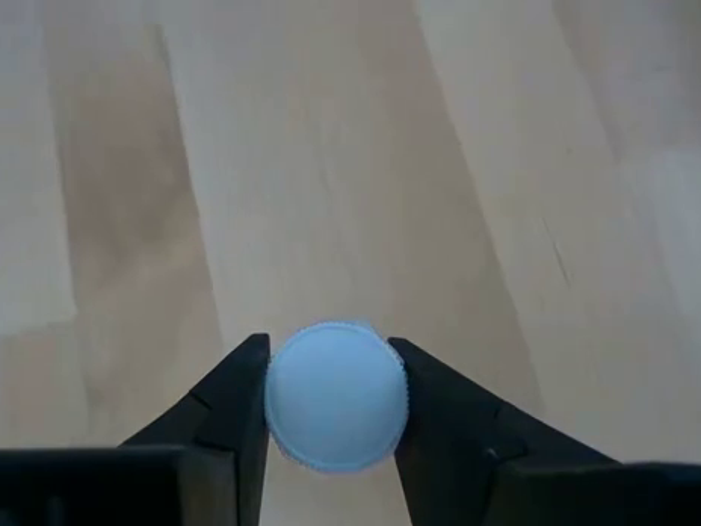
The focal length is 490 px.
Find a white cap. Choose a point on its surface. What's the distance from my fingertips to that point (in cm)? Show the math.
Where the fingertips would meet: pixel (335, 362), depth ~ 11.0 cm
White cap: pixel (337, 402), depth ~ 8.5 cm
Forward = object depth - fingertip depth = 8.5 - 11.0 = -2.5 cm
Right of the fingertips ~ -0.2 cm
Down from the fingertips ~ 0.3 cm
Straight-line distance = sqrt(forward**2 + right**2 + down**2) = sqrt((-2.5)**2 + (-0.2)**2 + 0.3**2) = 2.5 cm
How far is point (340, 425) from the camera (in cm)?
8.4
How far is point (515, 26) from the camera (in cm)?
17.2
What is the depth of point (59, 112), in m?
0.18
